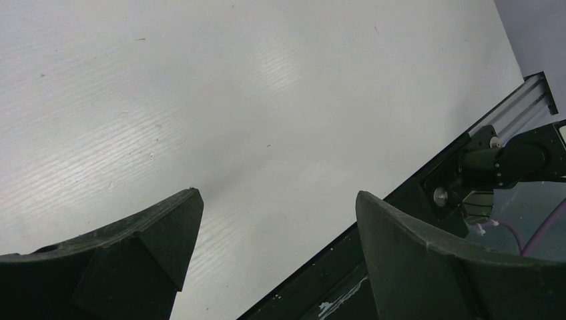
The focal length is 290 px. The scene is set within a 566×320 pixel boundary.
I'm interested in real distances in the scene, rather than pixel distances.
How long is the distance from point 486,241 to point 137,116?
0.56 metres

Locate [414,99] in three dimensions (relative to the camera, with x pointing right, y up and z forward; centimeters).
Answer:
(19.3, 9.7, 43.8)

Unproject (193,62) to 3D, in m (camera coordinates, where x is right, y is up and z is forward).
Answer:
(-0.100, 0.108, 0.308)

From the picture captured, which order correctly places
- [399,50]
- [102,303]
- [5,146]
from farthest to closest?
1. [399,50]
2. [5,146]
3. [102,303]

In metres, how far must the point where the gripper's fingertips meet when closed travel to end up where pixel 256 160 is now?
0.18

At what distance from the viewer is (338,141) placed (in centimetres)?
37.8

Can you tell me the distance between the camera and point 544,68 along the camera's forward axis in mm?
575

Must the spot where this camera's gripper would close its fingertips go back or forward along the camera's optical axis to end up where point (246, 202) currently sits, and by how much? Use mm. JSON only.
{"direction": "forward", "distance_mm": 175}

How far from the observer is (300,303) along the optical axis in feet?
1.13

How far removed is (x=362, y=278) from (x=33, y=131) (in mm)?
388

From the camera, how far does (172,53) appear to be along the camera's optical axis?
300 millimetres

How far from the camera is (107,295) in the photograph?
7.3 cm

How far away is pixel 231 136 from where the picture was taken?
0.32 m

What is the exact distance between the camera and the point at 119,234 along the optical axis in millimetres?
86

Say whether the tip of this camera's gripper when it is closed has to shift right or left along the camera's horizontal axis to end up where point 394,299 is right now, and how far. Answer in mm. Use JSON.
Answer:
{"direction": "right", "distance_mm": 40}

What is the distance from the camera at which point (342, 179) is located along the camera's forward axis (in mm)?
377

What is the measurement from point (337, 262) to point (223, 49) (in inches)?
11.40

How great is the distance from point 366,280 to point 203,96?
0.31 meters

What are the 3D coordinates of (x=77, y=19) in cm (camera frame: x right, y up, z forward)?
(-19.5, 13.5, 26.7)

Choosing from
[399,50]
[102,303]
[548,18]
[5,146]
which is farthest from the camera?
[548,18]

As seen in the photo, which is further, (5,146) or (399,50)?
(399,50)

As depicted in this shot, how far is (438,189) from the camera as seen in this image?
440mm

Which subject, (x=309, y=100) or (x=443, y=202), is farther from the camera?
(x=443, y=202)

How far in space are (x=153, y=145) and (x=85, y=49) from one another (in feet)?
0.35

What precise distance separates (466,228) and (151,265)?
1.656 feet

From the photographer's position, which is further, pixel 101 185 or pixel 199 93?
pixel 199 93

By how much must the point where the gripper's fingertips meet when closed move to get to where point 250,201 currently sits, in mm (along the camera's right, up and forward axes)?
(-36, -27, 176)
